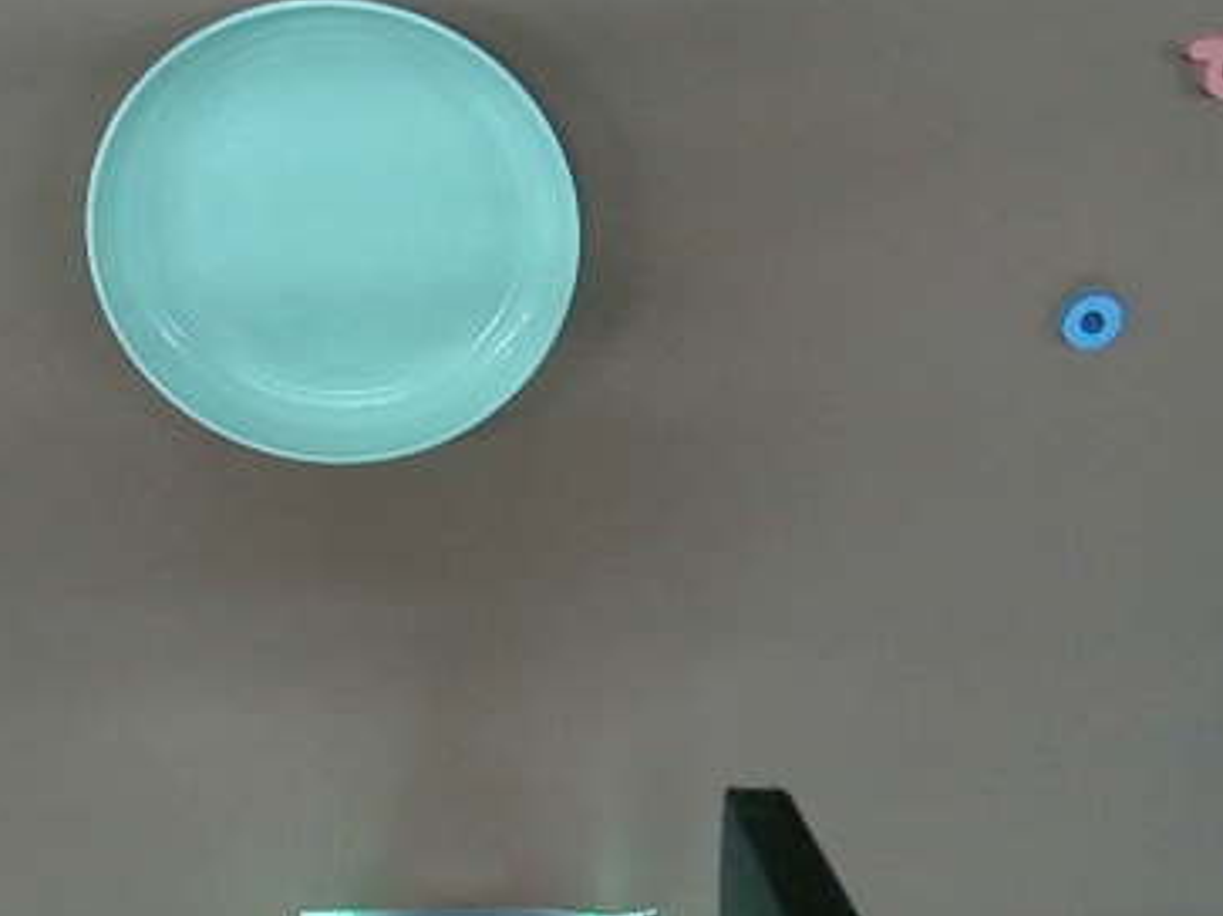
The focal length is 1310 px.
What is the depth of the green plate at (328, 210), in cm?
52.9
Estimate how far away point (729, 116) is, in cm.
52.9
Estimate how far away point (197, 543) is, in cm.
61.3
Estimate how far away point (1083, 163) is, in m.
0.535
